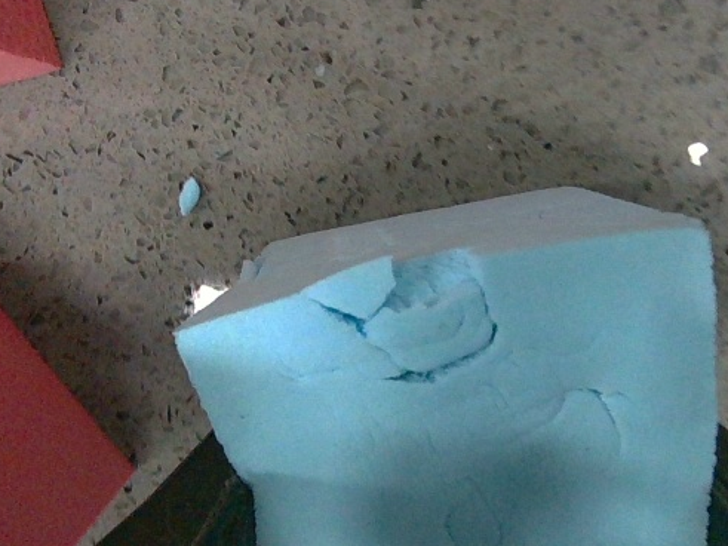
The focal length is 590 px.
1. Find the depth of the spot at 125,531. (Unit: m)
About 0.066 metres from the camera.
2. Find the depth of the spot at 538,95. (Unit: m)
About 0.124 metres from the camera.
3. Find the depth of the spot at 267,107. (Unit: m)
About 0.125 metres from the camera.
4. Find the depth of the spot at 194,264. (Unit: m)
About 0.129 metres from the camera.
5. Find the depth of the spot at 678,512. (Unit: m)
About 0.068 metres from the camera.
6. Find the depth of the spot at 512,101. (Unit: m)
About 0.124 metres from the camera.
